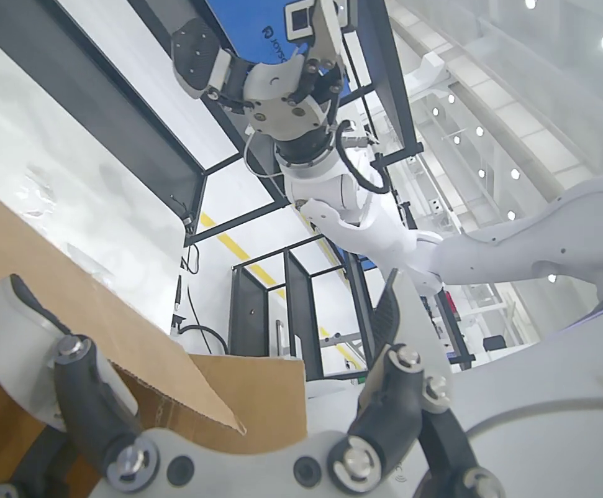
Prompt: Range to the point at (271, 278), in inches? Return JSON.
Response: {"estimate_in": 91.4}

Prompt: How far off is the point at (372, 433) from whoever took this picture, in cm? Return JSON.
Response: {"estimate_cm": 6.5}

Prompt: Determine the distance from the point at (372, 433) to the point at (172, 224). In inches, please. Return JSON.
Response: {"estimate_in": 23.7}

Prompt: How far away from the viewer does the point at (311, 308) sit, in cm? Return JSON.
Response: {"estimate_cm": 178.8}

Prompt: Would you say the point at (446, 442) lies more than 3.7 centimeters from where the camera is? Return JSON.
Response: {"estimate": true}

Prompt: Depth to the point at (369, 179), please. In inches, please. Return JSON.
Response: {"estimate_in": 15.7}

